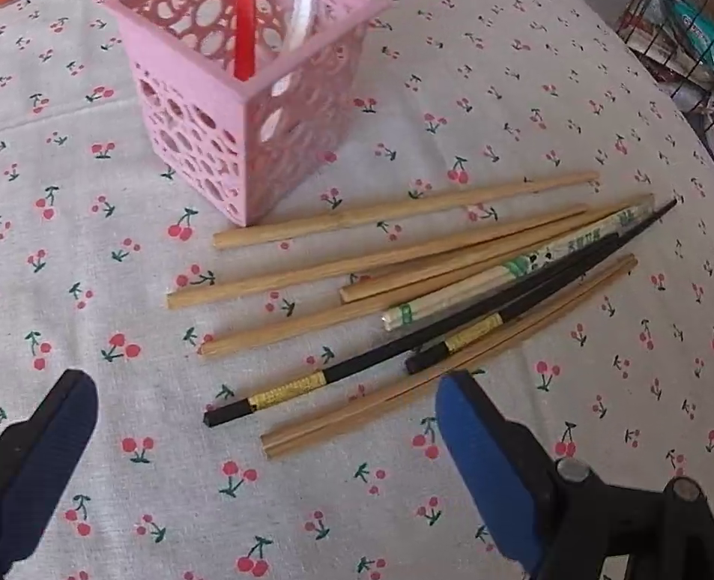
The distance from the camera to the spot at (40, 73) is 21 centimetres.
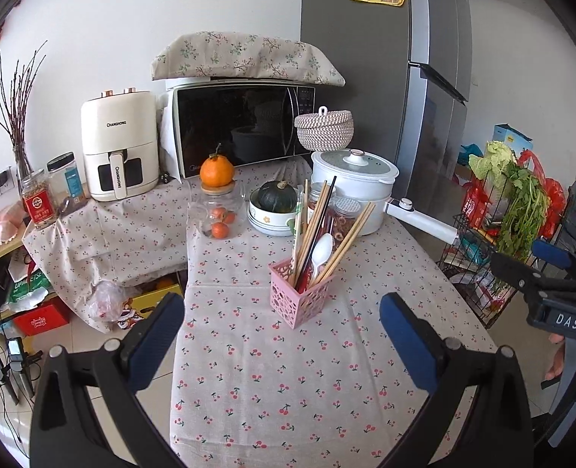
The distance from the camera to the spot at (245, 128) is 60 centimetres.
